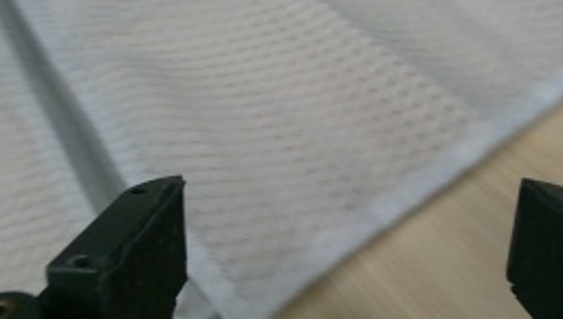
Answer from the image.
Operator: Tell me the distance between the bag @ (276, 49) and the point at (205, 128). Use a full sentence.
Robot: Taking depth into account, the bag @ (276, 49) and the point at (205, 128) are 0.05 m apart.
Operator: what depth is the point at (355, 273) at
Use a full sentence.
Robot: From the look of it, the point at (355, 273) is 0.15 m from the camera.
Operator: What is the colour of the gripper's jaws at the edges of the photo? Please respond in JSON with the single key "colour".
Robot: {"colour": "black"}
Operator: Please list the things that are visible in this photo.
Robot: Mesh fabric item, gripper jaws, wooden-looking surface
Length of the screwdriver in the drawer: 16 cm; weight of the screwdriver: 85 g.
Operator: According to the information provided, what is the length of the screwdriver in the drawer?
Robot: 16 cm
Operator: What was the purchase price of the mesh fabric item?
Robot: The photo cannot show its price.
